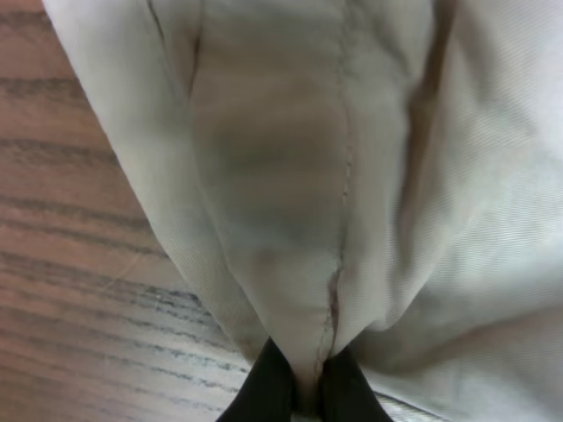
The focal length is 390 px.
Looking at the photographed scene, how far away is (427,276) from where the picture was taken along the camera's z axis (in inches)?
3.27

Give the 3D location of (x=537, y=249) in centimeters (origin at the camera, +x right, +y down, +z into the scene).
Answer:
(5.5, 0.8, 7.9)

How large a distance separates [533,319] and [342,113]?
0.210 ft

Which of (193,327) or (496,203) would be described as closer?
(496,203)

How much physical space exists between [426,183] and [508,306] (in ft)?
0.116

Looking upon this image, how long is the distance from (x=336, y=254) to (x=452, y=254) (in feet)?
0.083

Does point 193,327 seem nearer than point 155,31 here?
No

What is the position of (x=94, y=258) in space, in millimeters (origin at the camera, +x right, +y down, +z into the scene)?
(-45, 11, 96)

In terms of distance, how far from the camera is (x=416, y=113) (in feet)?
0.247

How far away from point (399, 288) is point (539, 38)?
0.056 m

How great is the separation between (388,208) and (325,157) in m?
0.017

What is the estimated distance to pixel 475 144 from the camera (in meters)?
0.073

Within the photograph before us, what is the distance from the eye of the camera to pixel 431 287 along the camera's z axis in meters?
0.084

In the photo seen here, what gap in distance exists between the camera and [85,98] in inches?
3.33

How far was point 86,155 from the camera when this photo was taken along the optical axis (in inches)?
3.48

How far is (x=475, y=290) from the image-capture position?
0.083 m

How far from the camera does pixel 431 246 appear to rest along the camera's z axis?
0.263 feet

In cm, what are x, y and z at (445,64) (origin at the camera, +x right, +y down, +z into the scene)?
(3.1, -2.8, 7.2)

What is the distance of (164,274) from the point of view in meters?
0.095
